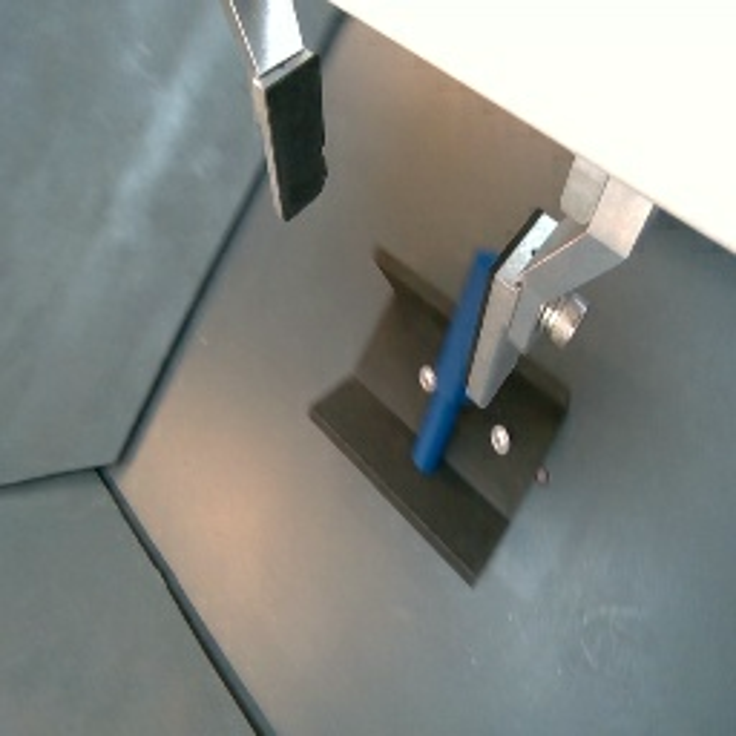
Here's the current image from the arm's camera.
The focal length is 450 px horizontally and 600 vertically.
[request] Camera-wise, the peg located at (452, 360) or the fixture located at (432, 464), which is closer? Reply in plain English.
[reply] The peg sits closer.
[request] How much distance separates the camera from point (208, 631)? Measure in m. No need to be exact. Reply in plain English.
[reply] Around 0.32 meters.
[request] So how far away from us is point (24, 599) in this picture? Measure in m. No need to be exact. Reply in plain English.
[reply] The depth is 0.31 meters.
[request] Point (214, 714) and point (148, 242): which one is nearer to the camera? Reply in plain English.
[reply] Point (214, 714) is the nearer one.
